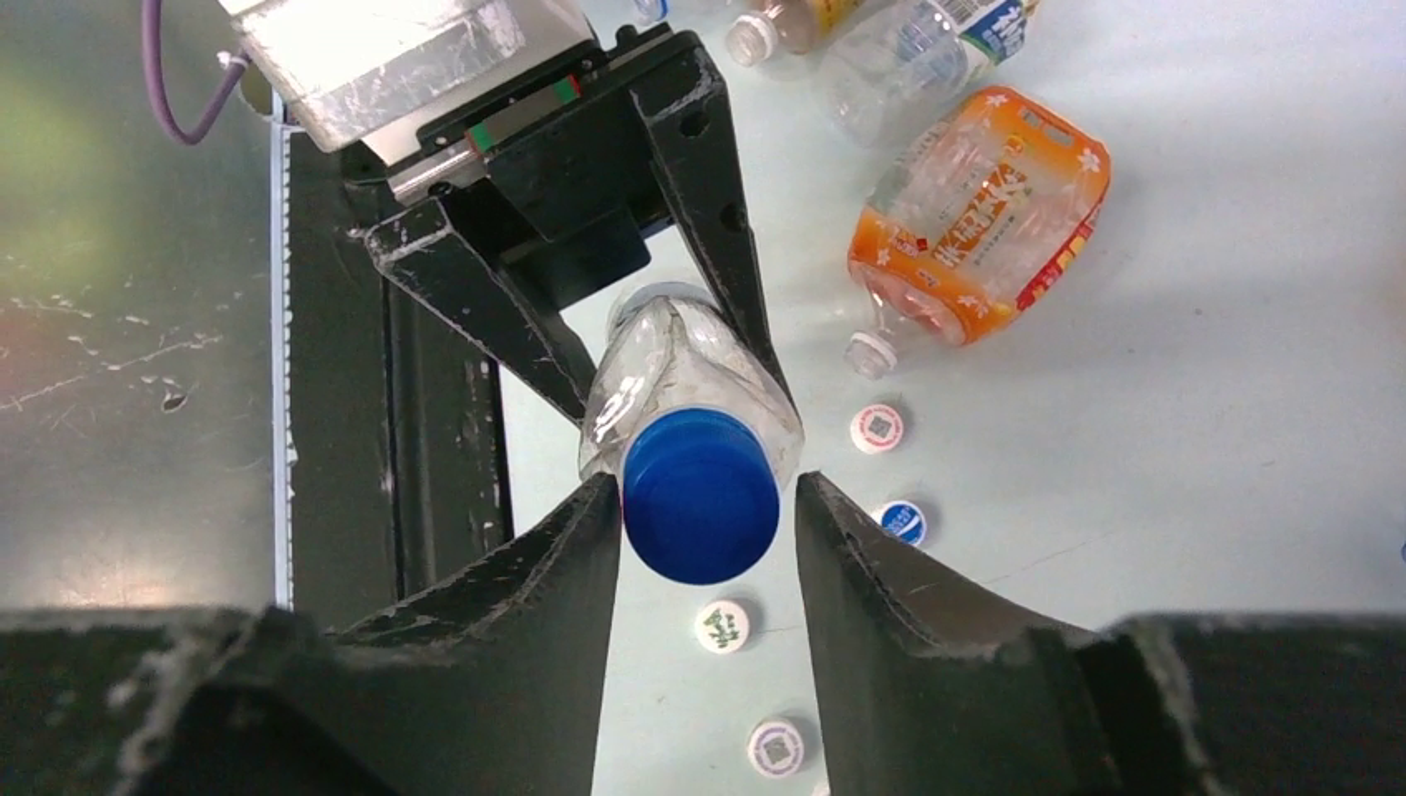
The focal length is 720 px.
Q: Please work out how wide the blue cap at pixel (695, 480) is. I need it in metres. Digits only.
A: 0.029
Q: camera to the bottle at pixel (690, 430) distance pls
I need it in metres. Digits only.
A: 0.137
Q: Between the blue cap at pixel (695, 480) and the white cap at pixel (720, 626), what's closest to the camera?
A: blue cap
Q: The white cap at pixel (720, 626): how wide? I need it in metres. Digits only.
A: 0.030
